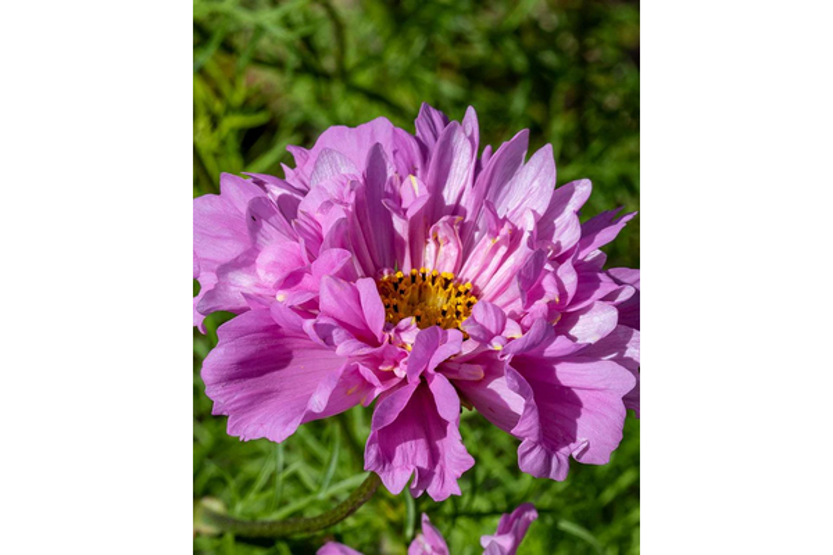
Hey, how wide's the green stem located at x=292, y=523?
Approximately 0.3 centimeters.
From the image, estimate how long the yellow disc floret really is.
1.7 centimeters.
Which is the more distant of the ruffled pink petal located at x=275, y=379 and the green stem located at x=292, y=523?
The green stem, I'd say.
